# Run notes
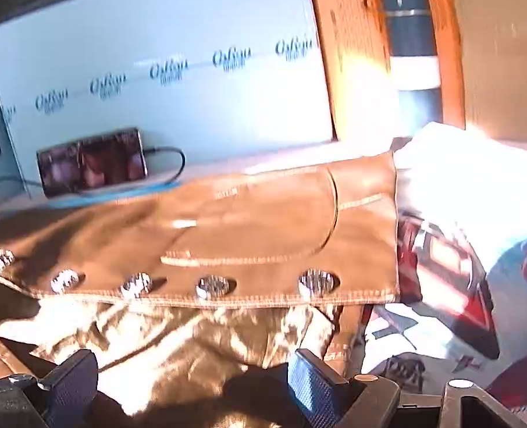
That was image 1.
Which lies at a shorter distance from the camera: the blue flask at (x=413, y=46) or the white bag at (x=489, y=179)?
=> the white bag
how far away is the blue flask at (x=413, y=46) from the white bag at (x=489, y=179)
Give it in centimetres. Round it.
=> 24 centimetres
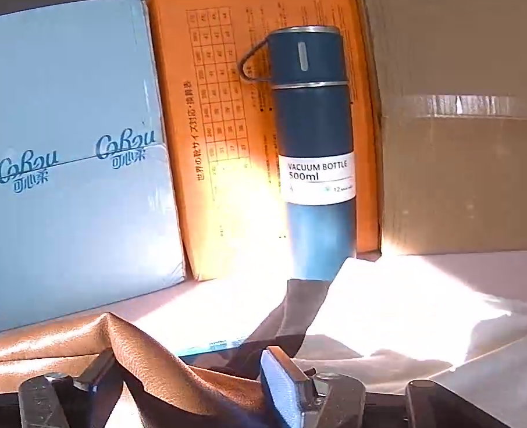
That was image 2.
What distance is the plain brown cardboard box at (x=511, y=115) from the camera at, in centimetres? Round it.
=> 38 centimetres
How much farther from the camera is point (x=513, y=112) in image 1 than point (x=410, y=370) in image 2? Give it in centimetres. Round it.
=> 29 centimetres
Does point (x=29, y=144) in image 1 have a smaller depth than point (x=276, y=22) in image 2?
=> no
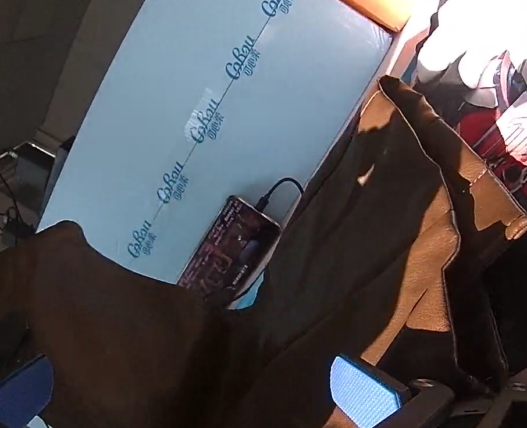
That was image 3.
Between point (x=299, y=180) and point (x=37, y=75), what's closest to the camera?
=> point (x=299, y=180)
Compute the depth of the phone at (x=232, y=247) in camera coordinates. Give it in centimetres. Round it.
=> 53 centimetres
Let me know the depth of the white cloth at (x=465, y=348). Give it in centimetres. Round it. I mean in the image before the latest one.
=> 23 centimetres
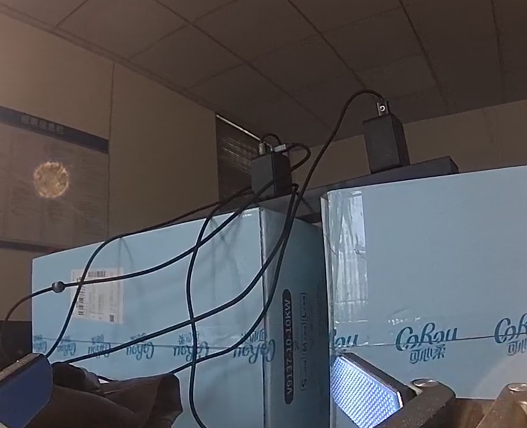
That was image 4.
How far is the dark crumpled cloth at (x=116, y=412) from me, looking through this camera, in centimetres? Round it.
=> 23 centimetres
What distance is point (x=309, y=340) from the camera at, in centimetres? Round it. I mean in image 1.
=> 20 centimetres
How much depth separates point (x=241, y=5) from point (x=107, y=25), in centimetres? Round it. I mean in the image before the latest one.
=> 329 centimetres
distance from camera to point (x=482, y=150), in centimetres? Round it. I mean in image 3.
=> 20 centimetres
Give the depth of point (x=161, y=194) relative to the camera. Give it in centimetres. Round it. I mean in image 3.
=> 53 centimetres
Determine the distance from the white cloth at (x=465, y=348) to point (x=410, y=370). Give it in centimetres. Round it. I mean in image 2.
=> 4 centimetres
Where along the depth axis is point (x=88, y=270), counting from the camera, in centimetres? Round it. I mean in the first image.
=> 30 centimetres
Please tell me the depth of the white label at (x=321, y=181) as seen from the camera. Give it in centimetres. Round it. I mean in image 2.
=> 35 centimetres
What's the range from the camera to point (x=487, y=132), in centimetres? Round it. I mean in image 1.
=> 55 centimetres
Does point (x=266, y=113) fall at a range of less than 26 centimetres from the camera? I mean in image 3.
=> no
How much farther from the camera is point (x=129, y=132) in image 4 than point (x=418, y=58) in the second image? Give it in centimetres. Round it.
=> 244 centimetres
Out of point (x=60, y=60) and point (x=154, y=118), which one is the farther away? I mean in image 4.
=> point (x=154, y=118)
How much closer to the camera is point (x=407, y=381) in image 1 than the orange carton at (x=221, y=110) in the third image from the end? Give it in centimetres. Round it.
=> 21 centimetres
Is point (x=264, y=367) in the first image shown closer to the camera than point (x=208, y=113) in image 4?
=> yes
